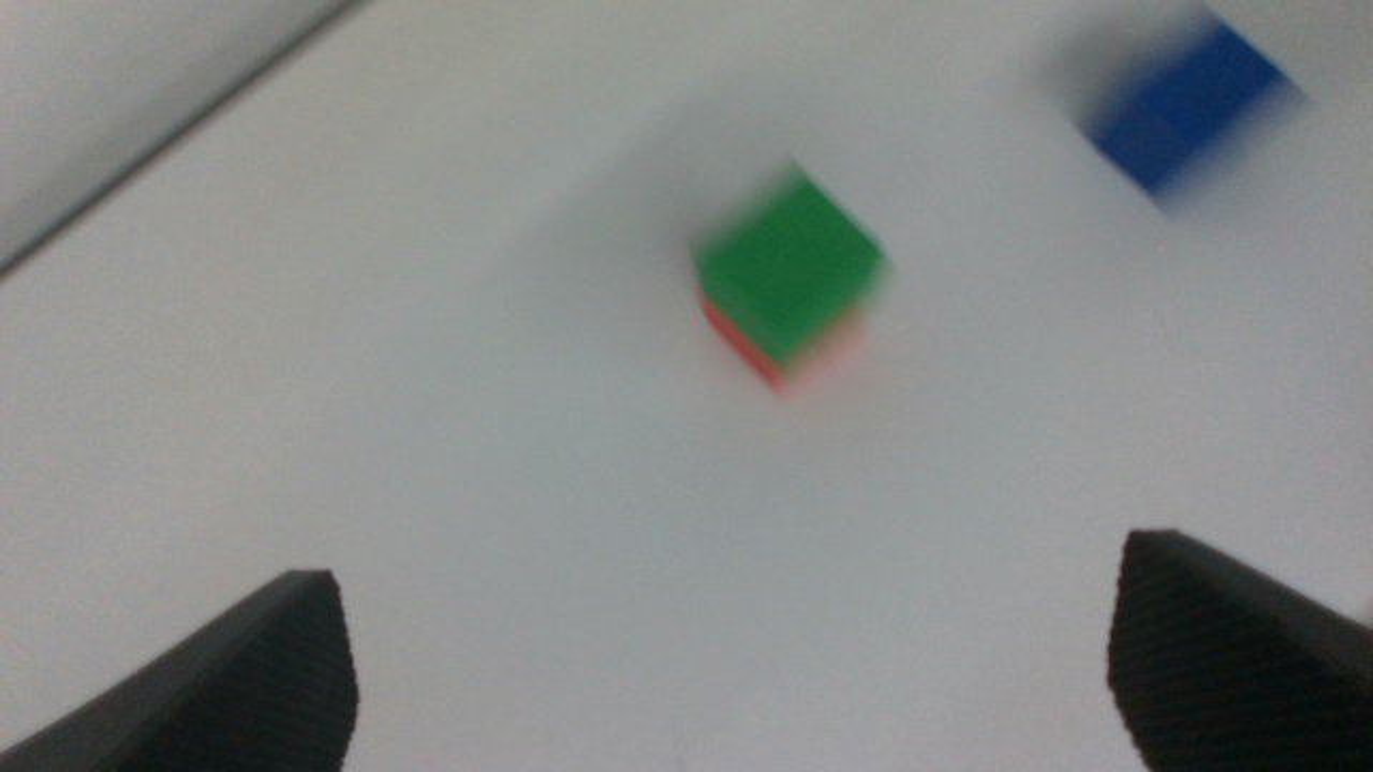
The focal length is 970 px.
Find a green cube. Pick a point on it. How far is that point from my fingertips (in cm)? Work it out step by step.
Where the fingertips would meet: at (727, 624), depth ≈ 11.9 cm
Green cube: at (792, 256), depth ≈ 33.9 cm
Forward = object depth - fingertip depth = 33.9 - 11.9 = 22.0 cm
Right of the fingertips ≈ 3.0 cm
Down from the fingertips ≈ -7.6 cm
Straight-line distance = √(forward² + right² + down²) = √(22.0² + 3.0² + (-7.6)²) = 23.5 cm
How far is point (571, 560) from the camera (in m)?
0.421
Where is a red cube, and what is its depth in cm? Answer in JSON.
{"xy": [769, 352], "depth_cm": 37.7}
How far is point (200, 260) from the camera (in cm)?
47.5
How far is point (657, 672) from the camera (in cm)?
40.7
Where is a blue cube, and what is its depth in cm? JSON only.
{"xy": [1187, 106], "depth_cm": 39.1}
